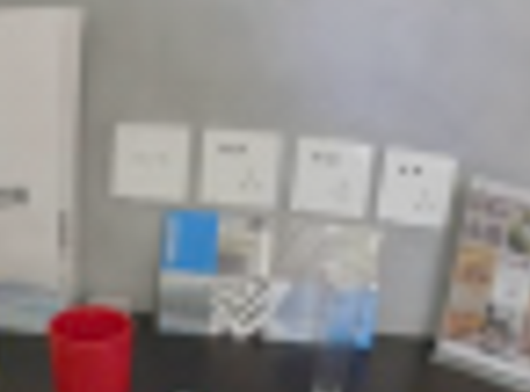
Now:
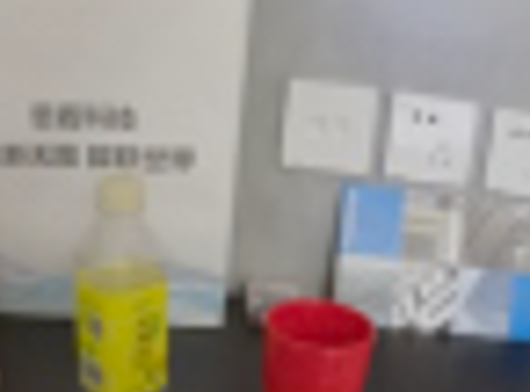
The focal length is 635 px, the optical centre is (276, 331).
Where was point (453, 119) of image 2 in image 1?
[260, 149]
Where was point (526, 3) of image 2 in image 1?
[328, 40]
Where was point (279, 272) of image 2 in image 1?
[116, 286]
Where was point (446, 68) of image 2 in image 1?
[253, 105]
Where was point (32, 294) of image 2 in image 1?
out of view
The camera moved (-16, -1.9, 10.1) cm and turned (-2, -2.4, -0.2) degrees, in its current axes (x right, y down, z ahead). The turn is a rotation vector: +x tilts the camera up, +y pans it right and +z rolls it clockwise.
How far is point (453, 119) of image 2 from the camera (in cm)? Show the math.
Match in image 1: (260, 149)
Lens distortion: too large to triangulate
Depth ≈ 57.5 cm
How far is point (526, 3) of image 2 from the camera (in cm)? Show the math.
Match in image 1: (328, 40)
Lens distortion: too large to triangulate
Depth ≈ 52.9 cm
